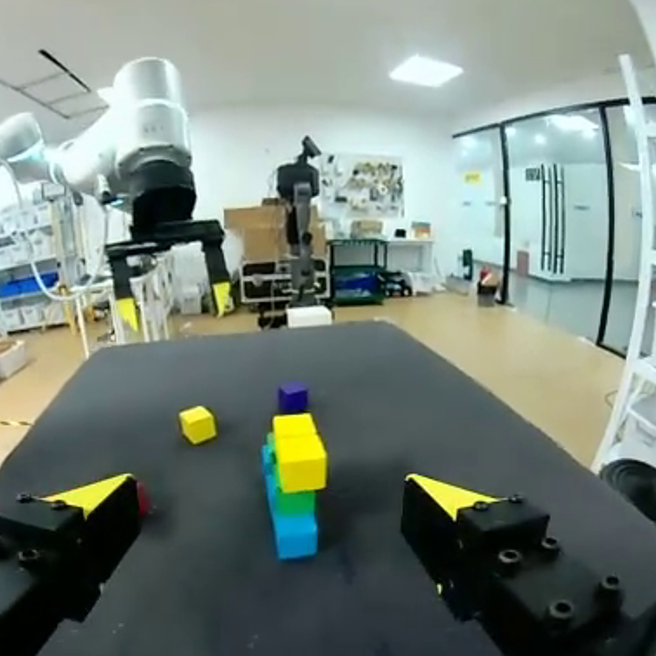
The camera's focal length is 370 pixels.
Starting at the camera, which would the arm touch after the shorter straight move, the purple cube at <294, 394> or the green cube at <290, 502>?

the green cube

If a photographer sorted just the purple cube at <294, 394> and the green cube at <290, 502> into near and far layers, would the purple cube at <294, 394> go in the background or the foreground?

the background

